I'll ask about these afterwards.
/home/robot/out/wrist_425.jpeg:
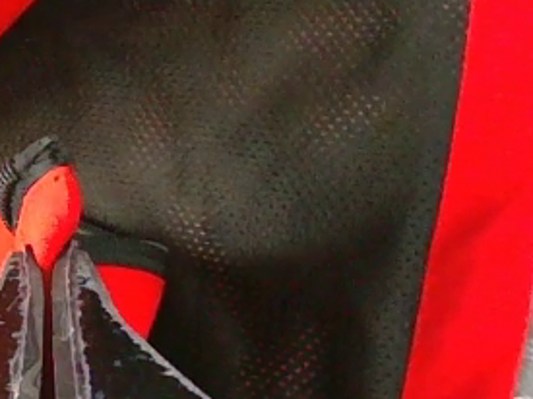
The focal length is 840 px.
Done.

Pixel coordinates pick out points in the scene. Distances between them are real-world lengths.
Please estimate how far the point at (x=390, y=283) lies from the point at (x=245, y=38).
7.8cm.

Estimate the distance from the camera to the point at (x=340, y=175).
22.5cm.

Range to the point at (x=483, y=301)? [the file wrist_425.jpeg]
20.9cm.

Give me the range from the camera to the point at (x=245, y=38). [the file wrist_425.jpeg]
24.1cm.

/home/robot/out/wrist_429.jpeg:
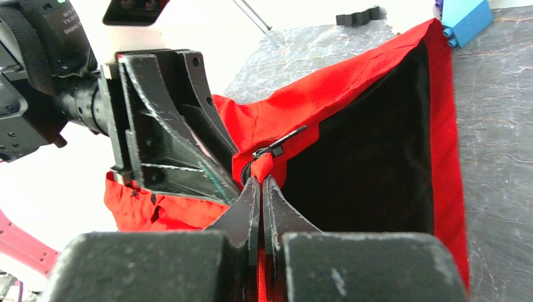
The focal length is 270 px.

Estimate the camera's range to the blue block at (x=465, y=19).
28.0cm.

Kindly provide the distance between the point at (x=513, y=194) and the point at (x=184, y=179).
24.8cm.

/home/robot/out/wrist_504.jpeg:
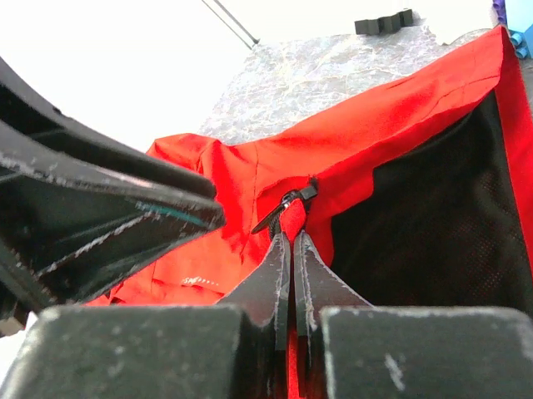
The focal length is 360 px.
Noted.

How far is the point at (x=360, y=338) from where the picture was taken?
3.2cm.

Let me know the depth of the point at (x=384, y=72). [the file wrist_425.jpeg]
22.6cm.

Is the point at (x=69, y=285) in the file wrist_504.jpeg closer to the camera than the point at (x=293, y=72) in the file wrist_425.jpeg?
Yes.

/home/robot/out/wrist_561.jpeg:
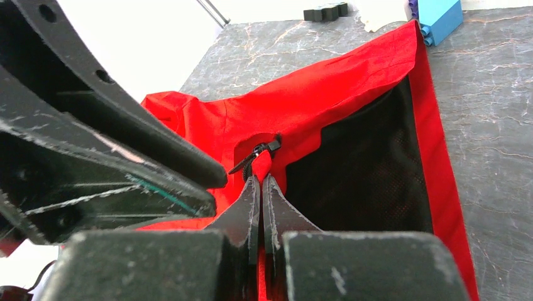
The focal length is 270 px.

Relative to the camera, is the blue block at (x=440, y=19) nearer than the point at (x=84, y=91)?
No.

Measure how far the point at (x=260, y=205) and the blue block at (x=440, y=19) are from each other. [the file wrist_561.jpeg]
31.3cm.

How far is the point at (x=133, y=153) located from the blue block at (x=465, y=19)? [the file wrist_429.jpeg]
34.4cm.

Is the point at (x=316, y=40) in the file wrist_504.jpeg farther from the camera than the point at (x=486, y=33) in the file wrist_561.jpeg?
Yes.

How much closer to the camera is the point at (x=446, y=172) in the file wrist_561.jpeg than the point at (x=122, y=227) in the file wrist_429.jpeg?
48.5cm.

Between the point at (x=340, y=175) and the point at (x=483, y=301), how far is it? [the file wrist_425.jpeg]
4.5cm.

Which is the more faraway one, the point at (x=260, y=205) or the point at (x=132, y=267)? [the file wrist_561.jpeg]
The point at (x=260, y=205).

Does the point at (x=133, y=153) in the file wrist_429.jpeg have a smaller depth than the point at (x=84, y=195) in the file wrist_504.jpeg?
No.

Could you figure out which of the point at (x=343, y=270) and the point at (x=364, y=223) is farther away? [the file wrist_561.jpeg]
The point at (x=364, y=223).

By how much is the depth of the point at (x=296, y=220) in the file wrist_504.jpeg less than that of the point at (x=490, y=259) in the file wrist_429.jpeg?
5.3cm.

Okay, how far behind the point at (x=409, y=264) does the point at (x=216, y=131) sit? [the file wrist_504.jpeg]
40.9cm.

